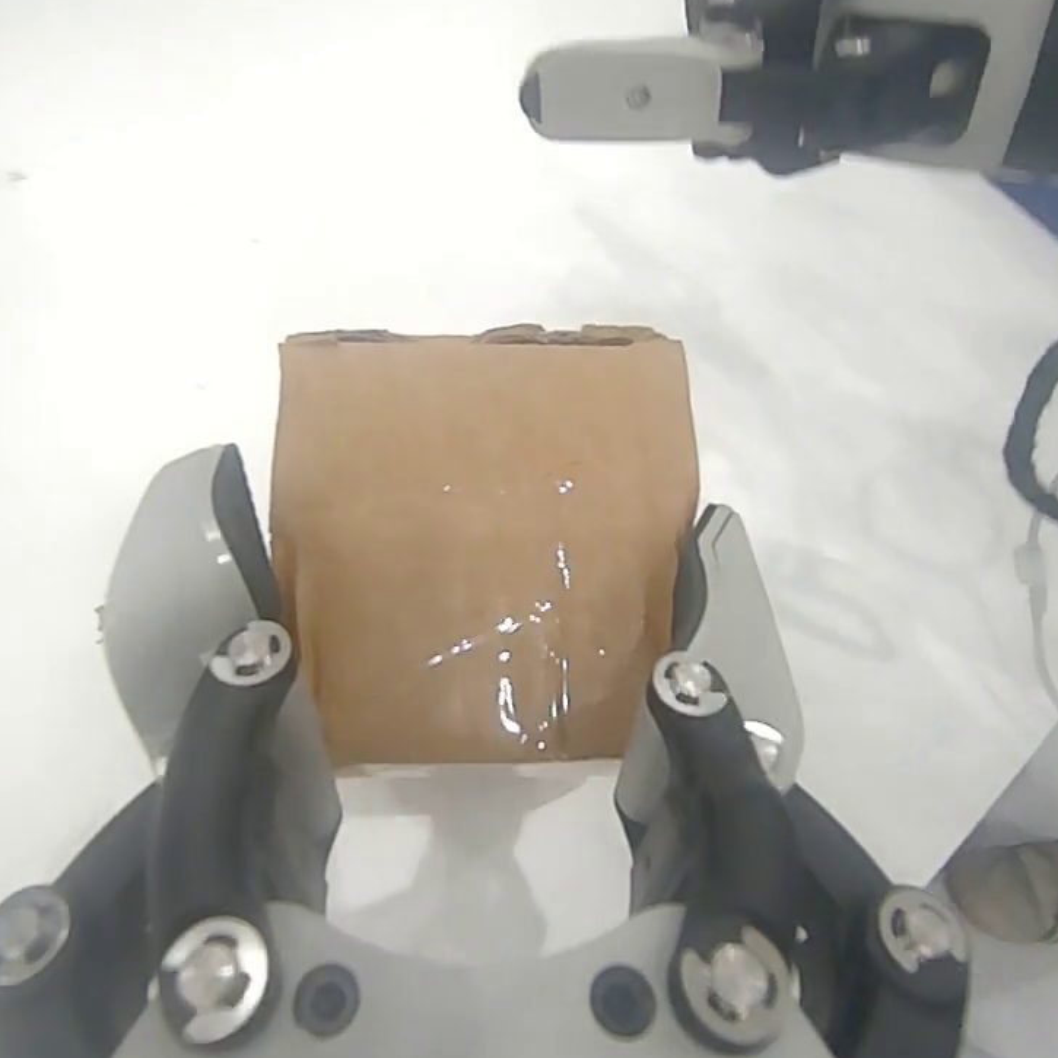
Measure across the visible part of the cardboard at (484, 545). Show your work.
True size ≈ 7.7 cm
Edge pixels: (479, 337), (491, 760)
Size in pixels = √((491 − 479)² + (760 − 337)²) = 423 px
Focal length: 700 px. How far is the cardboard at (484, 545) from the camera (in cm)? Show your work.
Depth = focal length × true size ÷ size in pixels = 700 × 7.7 ÷ 423 = 12.7 cm
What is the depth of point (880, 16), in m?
0.150
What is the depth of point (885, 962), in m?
0.069
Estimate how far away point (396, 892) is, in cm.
19.2
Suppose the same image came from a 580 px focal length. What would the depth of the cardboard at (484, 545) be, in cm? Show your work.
Depth = focal length × true size ÷ size in pixels = 580 × 7.7 ÷ 423 = 10.6 cm
